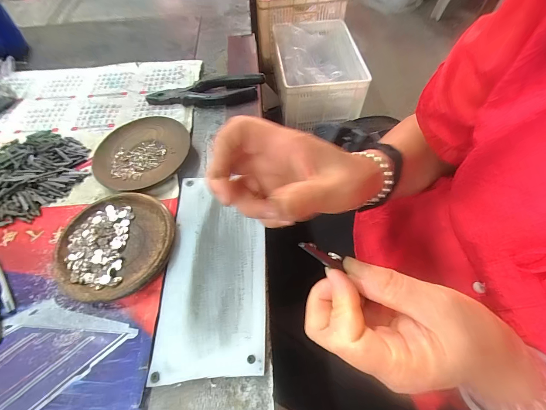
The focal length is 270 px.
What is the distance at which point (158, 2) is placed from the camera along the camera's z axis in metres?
0.649

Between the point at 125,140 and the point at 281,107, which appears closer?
the point at 125,140

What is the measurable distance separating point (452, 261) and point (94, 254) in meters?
0.364

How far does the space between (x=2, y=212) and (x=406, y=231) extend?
47.4cm

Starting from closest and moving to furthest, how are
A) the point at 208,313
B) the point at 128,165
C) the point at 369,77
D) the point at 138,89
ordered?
the point at 208,313 → the point at 128,165 → the point at 138,89 → the point at 369,77

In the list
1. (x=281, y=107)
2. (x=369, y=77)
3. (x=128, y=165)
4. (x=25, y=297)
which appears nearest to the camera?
(x=25, y=297)

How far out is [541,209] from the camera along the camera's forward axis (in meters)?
0.193

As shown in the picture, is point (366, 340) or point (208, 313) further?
point (208, 313)

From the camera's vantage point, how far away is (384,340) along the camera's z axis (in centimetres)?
14.8

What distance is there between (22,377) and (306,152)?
0.295 meters

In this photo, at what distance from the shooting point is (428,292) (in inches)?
6.17

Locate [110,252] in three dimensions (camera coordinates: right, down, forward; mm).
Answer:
(-159, 47, 265)

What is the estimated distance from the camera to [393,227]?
1.153 feet

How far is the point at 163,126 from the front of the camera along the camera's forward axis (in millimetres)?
357

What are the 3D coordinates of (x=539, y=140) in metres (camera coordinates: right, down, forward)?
(0.193, -0.047, 0.195)

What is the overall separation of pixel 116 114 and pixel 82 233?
20.0 cm

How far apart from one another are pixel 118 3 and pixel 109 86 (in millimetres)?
366

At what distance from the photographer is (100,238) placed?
0.889 feet

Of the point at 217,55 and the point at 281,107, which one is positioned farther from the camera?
the point at 281,107

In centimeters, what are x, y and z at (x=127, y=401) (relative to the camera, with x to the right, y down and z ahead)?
(-11.2, 15.2, 20.9)

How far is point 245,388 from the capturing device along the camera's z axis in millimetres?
212

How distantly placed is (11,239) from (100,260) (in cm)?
12.3

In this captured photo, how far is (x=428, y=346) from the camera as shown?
0.147m
